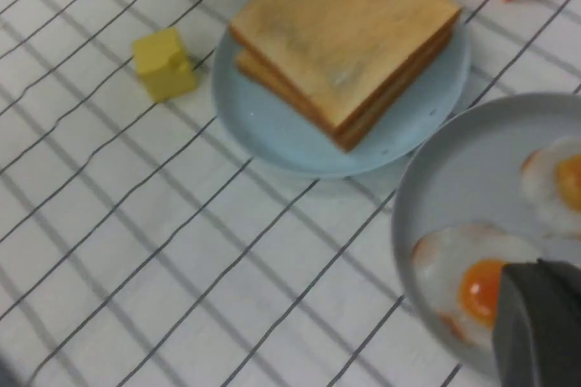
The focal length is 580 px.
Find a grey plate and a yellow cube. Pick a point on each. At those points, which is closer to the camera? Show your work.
Grey plate: pixel (458, 189), depth ≈ 37.9 cm
Yellow cube: pixel (165, 74), depth ≈ 42.8 cm
Compare the depths: 37.9 < 42.8
Answer: grey plate
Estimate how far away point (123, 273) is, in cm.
38.5
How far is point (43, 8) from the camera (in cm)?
51.7
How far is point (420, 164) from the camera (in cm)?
37.6
